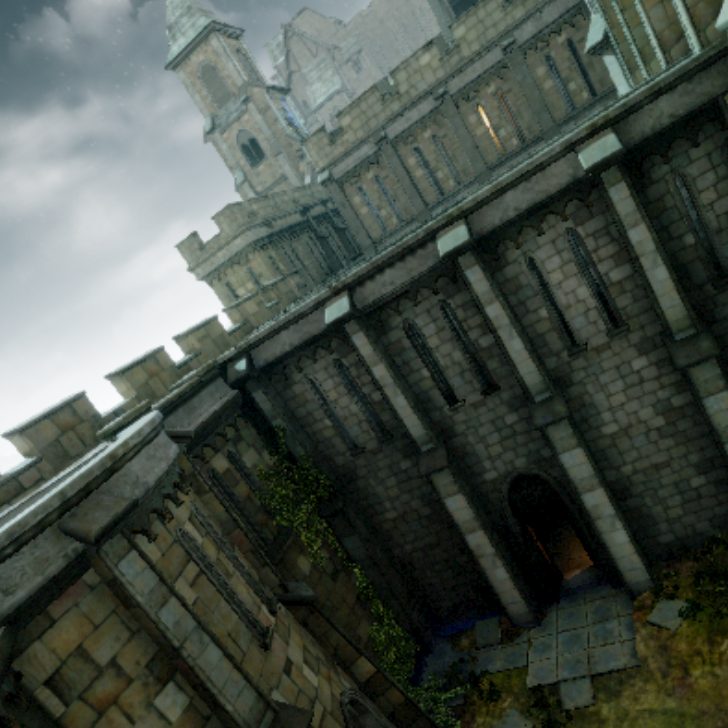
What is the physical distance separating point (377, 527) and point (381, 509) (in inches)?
25.9

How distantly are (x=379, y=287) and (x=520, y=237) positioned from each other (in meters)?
3.38

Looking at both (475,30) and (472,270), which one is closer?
(472,270)

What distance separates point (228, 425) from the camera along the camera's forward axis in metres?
15.6

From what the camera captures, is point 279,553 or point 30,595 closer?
point 30,595

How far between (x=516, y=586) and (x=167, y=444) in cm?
985

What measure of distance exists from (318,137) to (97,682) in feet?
86.1

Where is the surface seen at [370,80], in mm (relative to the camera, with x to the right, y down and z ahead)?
(864, -35570, 79162)

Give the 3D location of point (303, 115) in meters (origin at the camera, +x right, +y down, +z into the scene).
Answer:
(-7.97, -32.65, 82.71)

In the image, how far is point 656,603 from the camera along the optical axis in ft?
44.1

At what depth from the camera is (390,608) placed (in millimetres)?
16677

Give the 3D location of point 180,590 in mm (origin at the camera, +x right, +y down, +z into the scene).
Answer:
(-2845, 3525, 8885)

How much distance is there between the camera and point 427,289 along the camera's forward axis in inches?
561

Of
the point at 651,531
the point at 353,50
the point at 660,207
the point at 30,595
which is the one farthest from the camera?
the point at 353,50

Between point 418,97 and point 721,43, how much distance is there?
17.7 metres

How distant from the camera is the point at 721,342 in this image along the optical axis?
42.0 ft

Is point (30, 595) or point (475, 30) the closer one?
point (30, 595)

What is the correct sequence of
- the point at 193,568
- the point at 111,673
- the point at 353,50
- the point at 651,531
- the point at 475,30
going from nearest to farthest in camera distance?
the point at 111,673
the point at 193,568
the point at 651,531
the point at 475,30
the point at 353,50

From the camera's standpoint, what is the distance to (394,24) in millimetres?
78694

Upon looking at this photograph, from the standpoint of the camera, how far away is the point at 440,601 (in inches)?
670

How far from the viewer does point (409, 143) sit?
28.2m

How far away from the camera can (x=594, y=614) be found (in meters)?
14.6

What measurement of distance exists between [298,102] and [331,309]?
76.0m
